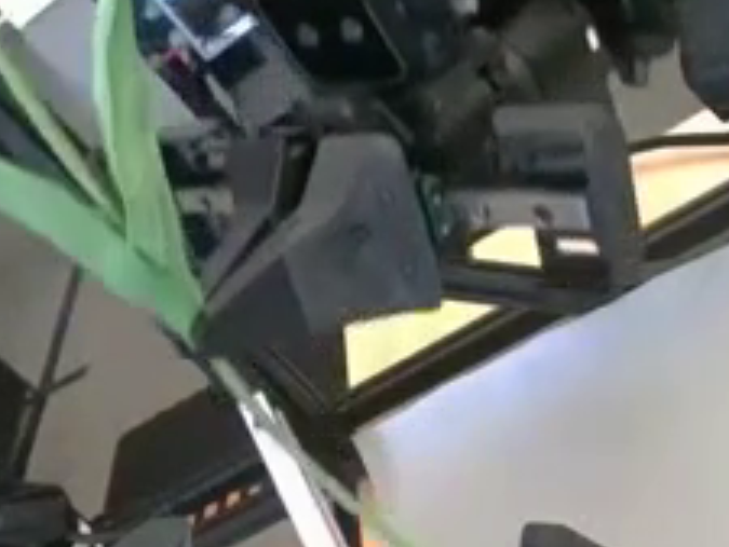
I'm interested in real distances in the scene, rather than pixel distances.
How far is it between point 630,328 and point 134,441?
6.938ft

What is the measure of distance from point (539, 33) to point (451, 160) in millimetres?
93

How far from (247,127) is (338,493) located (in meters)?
0.35

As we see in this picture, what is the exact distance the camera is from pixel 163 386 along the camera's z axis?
8.885 ft

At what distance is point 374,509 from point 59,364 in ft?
8.76

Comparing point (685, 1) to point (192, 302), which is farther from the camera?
point (685, 1)

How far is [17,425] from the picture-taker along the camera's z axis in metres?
2.96

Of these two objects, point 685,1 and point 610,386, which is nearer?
point 685,1

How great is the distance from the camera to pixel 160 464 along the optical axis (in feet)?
8.05

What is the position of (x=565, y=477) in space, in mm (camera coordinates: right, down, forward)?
(115, 119, 614)

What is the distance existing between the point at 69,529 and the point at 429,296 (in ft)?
1.72

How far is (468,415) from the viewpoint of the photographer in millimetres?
698

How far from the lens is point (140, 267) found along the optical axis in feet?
0.90

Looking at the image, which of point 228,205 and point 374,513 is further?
point 374,513

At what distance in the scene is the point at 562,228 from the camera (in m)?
0.30

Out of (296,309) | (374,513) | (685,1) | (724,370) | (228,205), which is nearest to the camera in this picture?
(296,309)

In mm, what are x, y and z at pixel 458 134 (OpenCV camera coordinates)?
(28, -43, 337)

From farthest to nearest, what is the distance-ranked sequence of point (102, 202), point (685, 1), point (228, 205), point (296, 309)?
1. point (685, 1)
2. point (228, 205)
3. point (296, 309)
4. point (102, 202)

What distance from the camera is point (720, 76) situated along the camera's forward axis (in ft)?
1.89

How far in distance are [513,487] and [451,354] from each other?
0.13 m

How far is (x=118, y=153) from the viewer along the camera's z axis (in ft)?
0.85

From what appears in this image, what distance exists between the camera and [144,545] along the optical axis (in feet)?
0.30

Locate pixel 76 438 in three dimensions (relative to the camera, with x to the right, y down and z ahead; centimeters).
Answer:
(-79.6, 45.4, 280.0)
